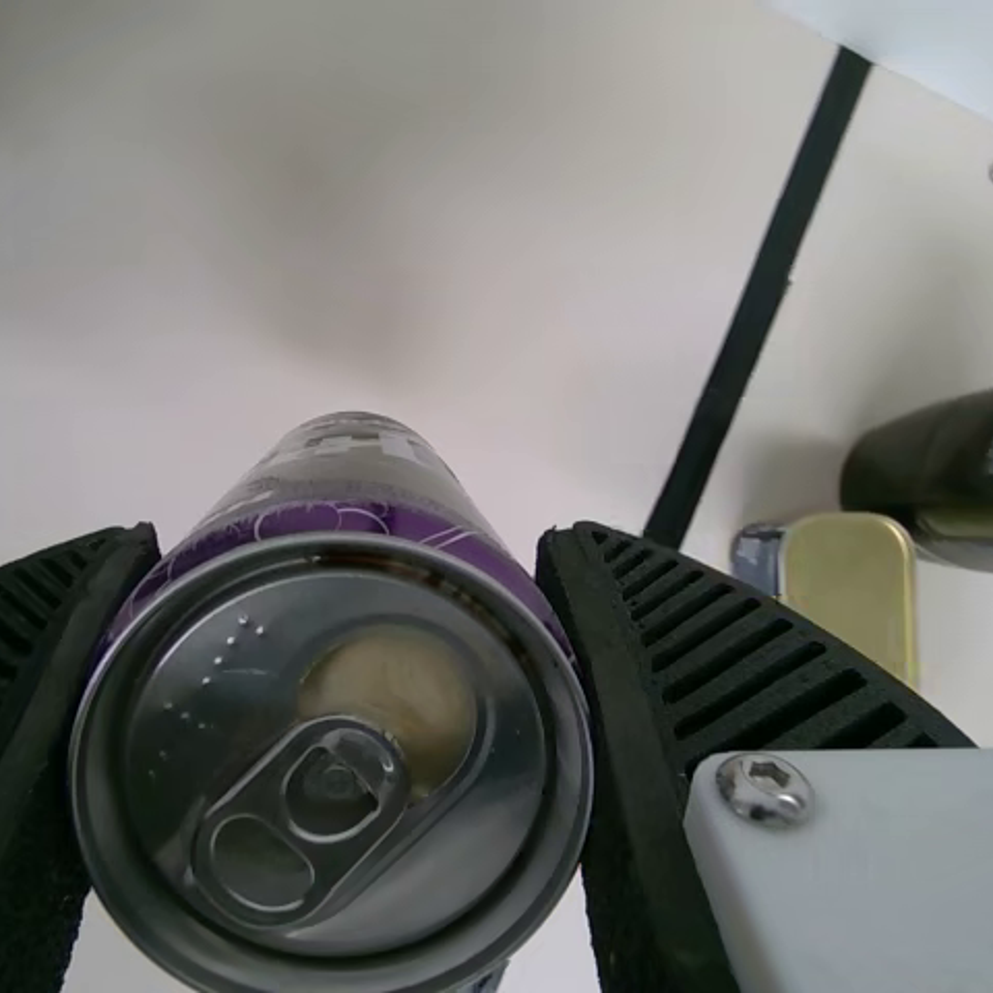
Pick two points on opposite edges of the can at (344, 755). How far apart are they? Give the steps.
Actual size ~ 5.5 cm
Opposite edges: (156, 568), (525, 936)
Size in pixels = sqrt((525 - 156)**2 + (936 - 568)**2) = 521 px
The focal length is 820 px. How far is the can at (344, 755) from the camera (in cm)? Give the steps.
Distance = focal length * actual size / size in pixels = 820 * 5.5 / 521 = 8.7 cm
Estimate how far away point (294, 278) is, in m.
0.35
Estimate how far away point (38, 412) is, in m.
0.34
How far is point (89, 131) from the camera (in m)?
0.34
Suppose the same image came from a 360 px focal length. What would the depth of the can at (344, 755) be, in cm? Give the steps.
Distance = focal length * actual size / size in pixels = 360 * 5.5 / 521 = 3.8 cm
